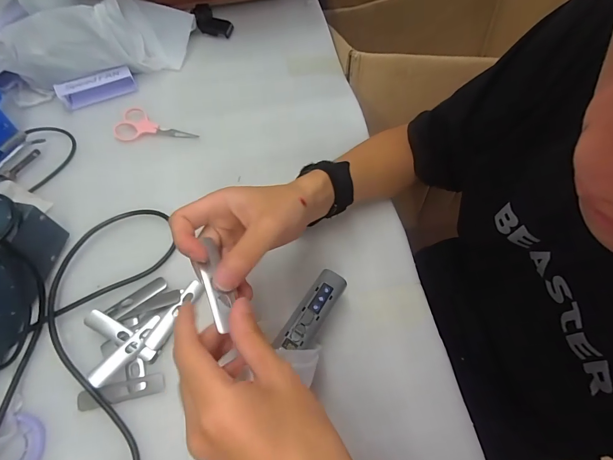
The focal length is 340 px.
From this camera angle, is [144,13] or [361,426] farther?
[144,13]

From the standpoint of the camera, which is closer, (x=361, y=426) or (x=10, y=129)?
(x=361, y=426)

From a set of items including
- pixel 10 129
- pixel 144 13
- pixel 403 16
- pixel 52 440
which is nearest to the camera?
pixel 52 440

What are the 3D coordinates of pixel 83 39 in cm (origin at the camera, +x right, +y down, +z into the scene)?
(-30.1, -25.6, 45.8)

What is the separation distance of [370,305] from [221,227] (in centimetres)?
19.9

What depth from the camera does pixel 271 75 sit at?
547mm

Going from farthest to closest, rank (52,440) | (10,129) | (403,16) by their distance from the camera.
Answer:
(403,16), (10,129), (52,440)

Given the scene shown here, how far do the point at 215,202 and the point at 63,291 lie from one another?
228 mm

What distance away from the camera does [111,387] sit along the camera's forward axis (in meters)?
0.325

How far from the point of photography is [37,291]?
0.350 m

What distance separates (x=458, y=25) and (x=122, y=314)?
2.795 ft

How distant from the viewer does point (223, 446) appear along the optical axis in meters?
0.169

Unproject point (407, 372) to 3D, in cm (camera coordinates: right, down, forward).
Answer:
(10.4, 14.8, 35.1)

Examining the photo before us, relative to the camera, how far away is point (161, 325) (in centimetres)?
34.8

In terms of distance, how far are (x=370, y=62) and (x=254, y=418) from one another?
0.512m

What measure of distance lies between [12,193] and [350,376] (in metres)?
0.439

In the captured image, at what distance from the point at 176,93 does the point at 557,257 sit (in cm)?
52.3

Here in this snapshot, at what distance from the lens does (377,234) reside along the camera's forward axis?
40.9 centimetres

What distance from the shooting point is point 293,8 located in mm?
630

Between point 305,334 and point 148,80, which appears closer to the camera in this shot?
point 305,334

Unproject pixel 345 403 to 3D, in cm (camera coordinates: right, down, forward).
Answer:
(3.7, 16.8, 32.9)

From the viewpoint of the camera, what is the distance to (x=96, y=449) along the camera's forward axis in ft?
0.987

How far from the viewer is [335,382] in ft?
1.114
